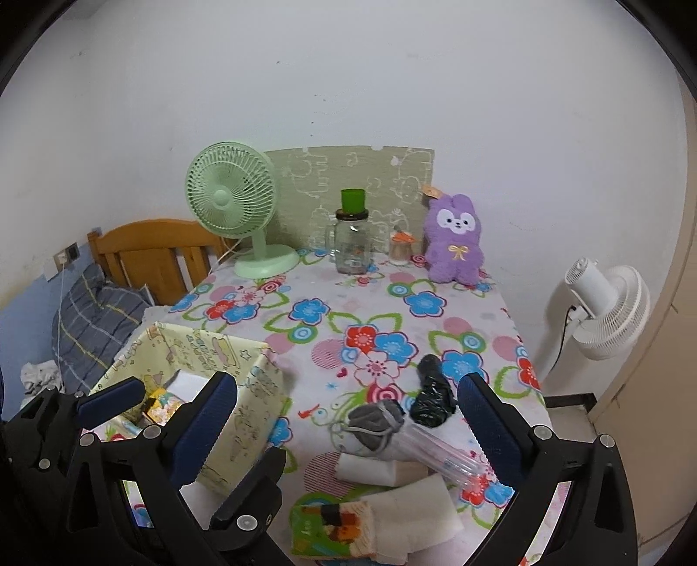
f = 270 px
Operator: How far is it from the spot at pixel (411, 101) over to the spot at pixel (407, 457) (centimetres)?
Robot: 68.9
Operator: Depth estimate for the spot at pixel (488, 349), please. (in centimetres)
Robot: 38.9
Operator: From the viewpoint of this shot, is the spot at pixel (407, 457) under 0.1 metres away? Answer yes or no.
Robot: no
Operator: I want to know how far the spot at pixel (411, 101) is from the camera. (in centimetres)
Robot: 49.7
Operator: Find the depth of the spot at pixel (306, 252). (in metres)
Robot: 0.730
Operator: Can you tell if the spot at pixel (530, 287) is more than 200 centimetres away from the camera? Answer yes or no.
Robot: no
